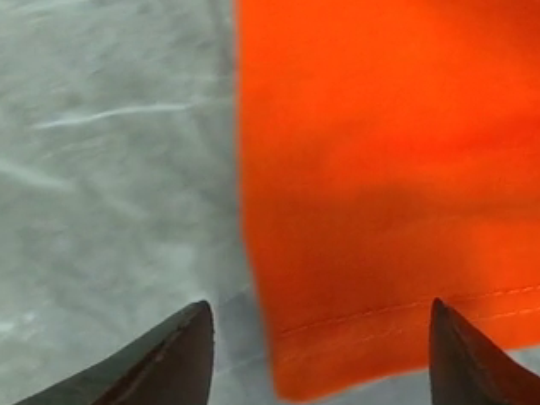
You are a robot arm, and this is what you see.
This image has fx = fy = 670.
**Question:** Depth estimate for the point at <188, 240>, please. (in centimeters) Answer in JSON.
**Answer:** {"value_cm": 15.4}

**Question:** How far apart are the point at <491, 390> and the point at <484, 98> in real space, point to point? (in centimeters) Answer in JSON.
**Answer:** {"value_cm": 6.8}

**Question:** Depth of the point at <340, 284> from the viewer? (in centimeters) Answer in JSON.
**Answer:** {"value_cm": 15.6}

